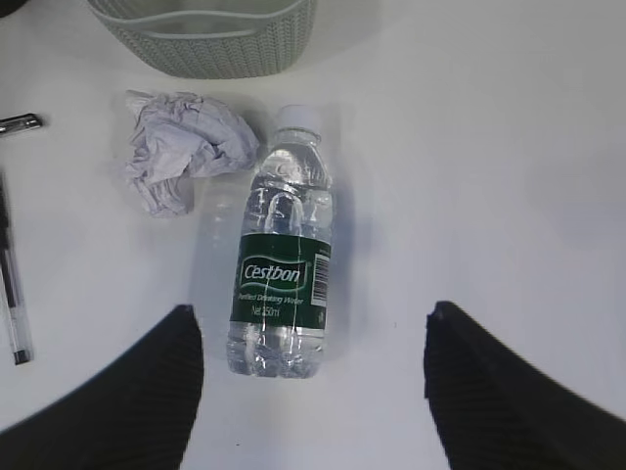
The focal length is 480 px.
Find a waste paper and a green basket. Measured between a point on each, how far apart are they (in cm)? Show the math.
Waste paper: at (187, 147), depth ~ 31.7 cm
Green basket: at (206, 40), depth ~ 30.5 cm
Difference in the image plane ~ 6.7 cm
Depth difference = 31.7 - 30.5 = 1.2 cm
Total distance = sqrt(difference in the image plane**2 + depth difference**2) = sqrt(6.7**2 + 1.2**2) = 6.8 cm
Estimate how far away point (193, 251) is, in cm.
34.9
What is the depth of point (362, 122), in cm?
36.8
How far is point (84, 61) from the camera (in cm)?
38.7
